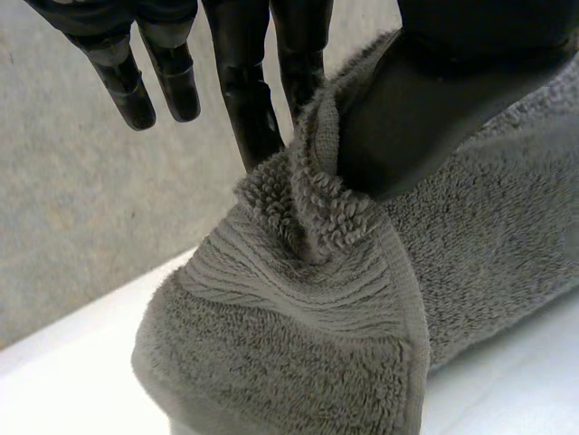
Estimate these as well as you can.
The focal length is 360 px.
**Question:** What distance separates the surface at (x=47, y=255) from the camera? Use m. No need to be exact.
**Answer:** Maybe 0.56m.

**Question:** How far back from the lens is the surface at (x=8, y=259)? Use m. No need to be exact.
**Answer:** Around 0.54m.

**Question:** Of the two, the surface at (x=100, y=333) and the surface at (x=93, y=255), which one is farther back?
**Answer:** Probably the surface at (x=93, y=255).

